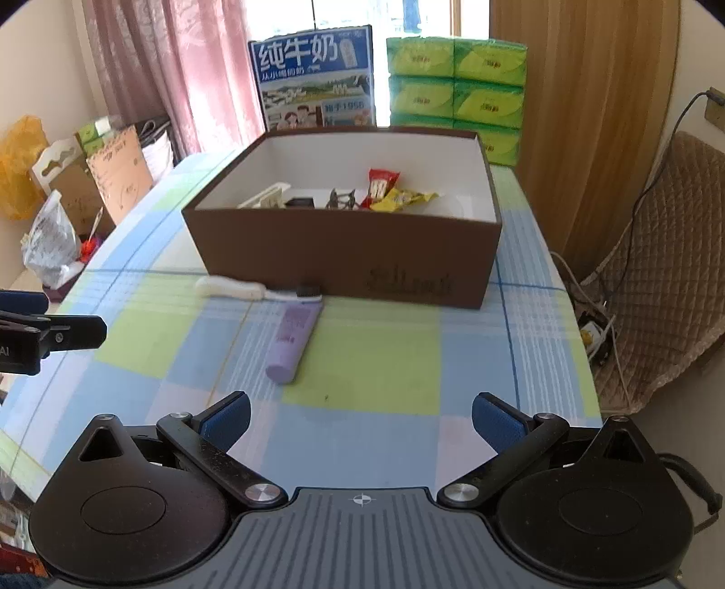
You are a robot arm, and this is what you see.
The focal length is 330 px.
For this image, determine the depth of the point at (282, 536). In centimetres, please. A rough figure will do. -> About 5 centimetres.
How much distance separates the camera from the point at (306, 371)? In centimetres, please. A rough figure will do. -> About 33 centimetres.
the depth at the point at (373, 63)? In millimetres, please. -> About 502 millimetres.
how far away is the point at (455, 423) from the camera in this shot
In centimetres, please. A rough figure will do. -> About 28 centimetres.
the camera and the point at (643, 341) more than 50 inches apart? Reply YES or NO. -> NO.
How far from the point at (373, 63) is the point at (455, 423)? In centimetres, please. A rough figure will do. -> About 60 centimetres.
